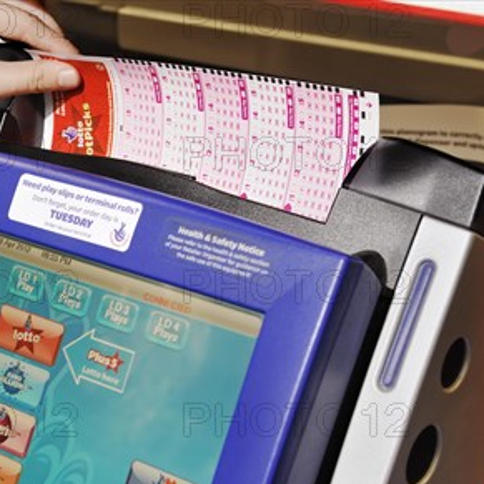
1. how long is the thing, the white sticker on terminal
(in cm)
~6.1 cm
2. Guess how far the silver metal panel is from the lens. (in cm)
~76.0 cm
